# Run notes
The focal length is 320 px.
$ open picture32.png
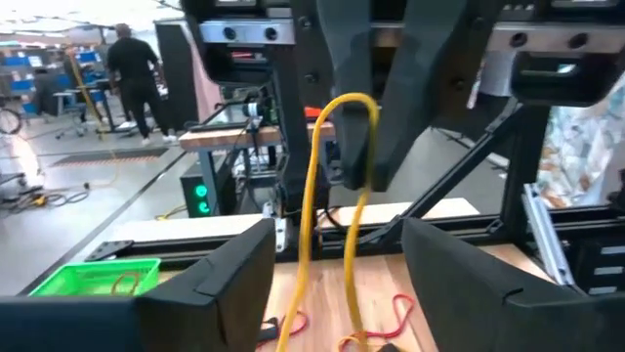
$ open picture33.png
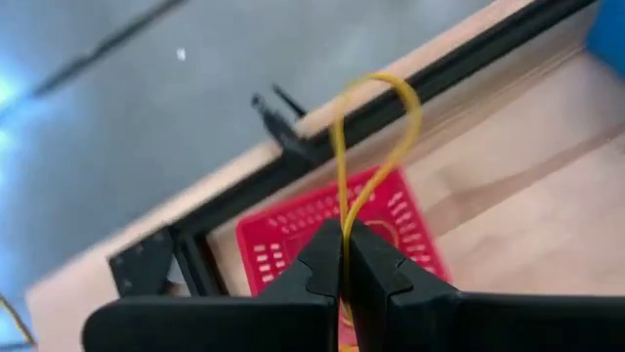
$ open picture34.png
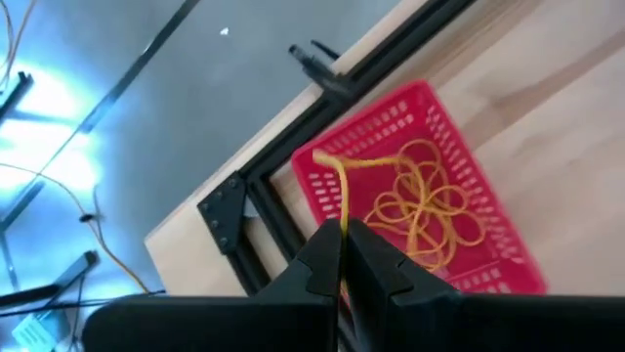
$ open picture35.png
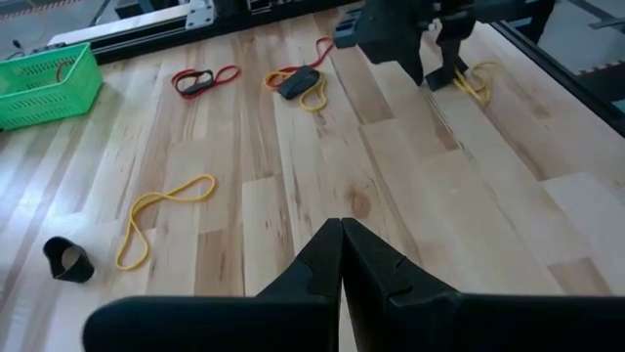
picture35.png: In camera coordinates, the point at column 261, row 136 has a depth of 36.7 cm.
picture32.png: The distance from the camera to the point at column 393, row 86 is 8.7 cm.
